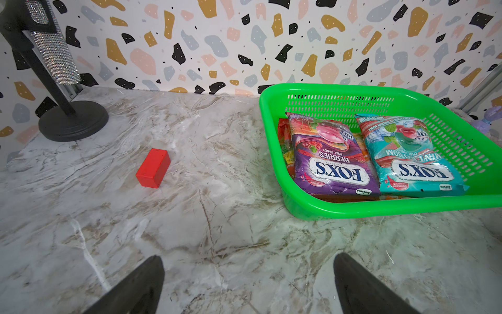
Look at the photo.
the green basket at (318,100) lateral side = Right
hand lateral shift for the small red block at (150,173) = Left 6.0 inches
tool tip to the black round stand at (61,128) along axis = 10.2 inches
